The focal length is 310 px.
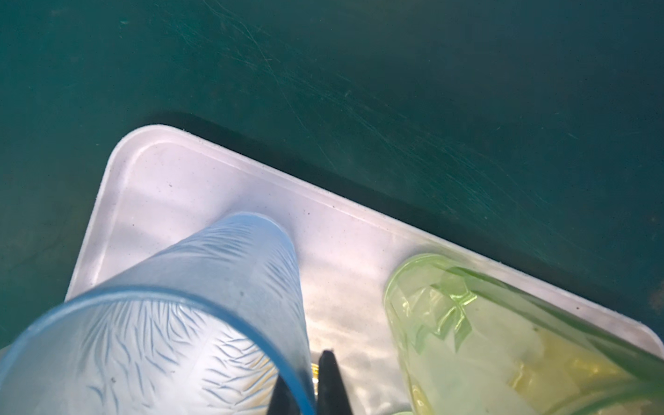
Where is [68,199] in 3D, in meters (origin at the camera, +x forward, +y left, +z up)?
(0.196, 0.179, 0.005)

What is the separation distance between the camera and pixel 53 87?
0.609ft

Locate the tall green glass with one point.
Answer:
(526, 371)

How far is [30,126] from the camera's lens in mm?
188

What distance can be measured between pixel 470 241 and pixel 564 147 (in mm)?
82

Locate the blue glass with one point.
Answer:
(147, 371)

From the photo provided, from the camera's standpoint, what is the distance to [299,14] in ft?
0.639

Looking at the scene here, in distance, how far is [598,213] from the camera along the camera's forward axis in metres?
0.228

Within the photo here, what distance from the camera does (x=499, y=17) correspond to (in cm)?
20.7

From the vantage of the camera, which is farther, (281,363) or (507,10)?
(507,10)

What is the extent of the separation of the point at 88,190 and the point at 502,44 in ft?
0.937

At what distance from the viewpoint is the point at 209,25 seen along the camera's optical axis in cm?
19.0

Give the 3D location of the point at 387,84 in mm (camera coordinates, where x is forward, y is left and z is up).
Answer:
(206, -34, 75)

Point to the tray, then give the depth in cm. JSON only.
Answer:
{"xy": [186, 178], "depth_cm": 19.8}

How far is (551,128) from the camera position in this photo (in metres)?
0.219

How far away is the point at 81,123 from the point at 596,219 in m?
0.347

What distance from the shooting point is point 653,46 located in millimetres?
218

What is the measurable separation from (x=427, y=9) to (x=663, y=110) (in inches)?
6.46

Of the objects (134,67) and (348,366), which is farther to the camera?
(348,366)
